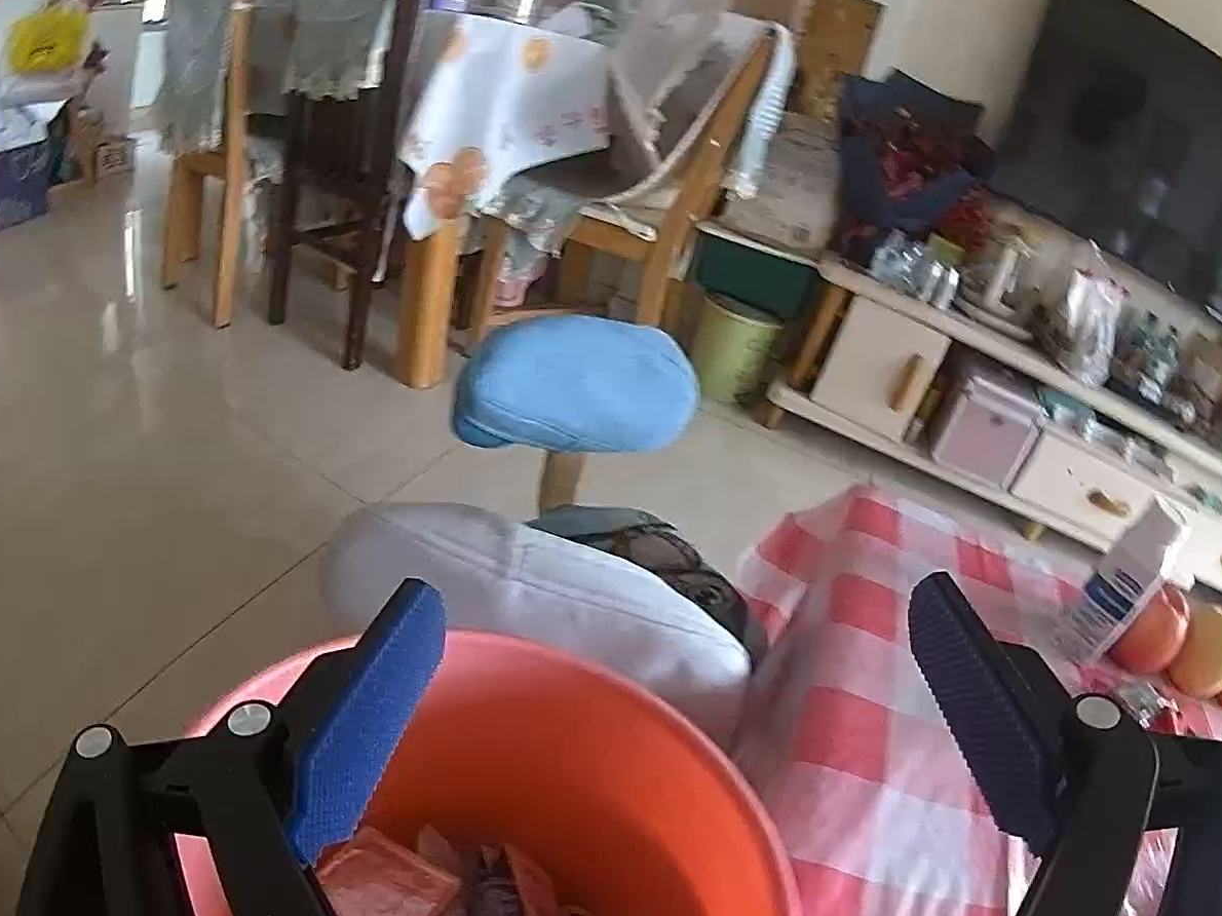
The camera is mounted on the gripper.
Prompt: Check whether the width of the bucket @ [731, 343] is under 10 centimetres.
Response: nope

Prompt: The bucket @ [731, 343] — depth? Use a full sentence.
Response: The range from the camera to the bucket @ [731, 343] is 156 centimetres.

